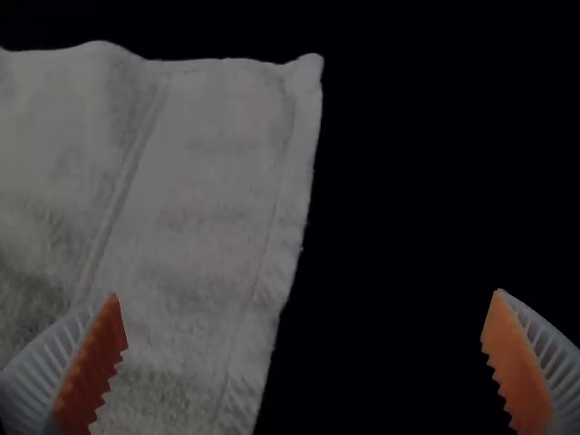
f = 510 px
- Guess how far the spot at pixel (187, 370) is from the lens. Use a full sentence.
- The z-distance from the camera to the spot at pixel (187, 370) is 17.6 centimeters.
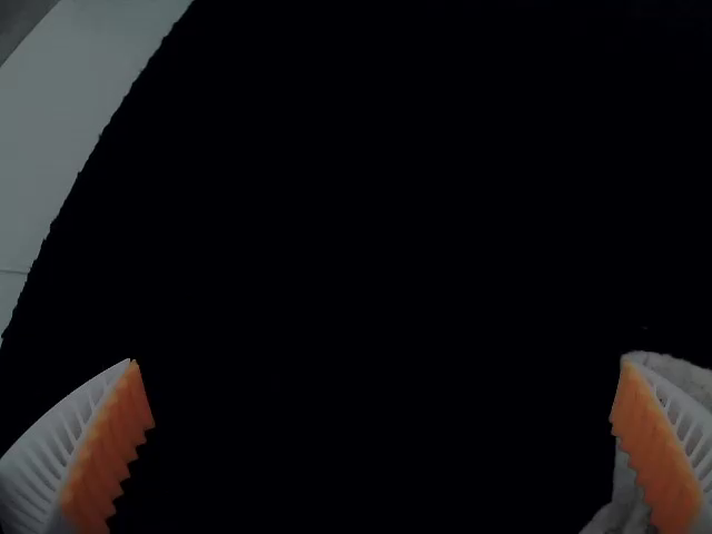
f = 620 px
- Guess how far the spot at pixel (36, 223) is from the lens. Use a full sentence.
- The z-distance from the camera to the spot at pixel (36, 223) is 32.3 centimeters.
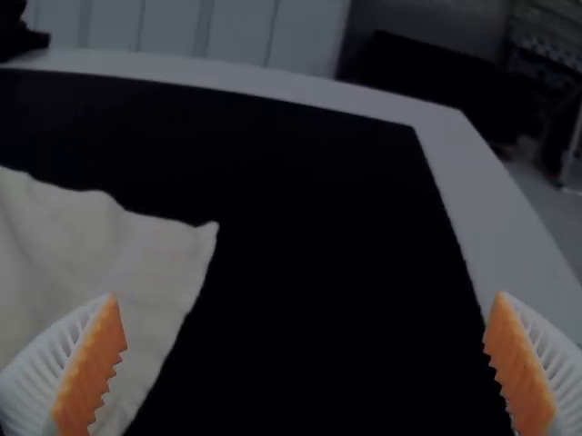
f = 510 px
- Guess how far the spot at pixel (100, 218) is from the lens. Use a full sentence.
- The z-distance from the camera to the spot at pixel (100, 218) is 44.1 centimeters.
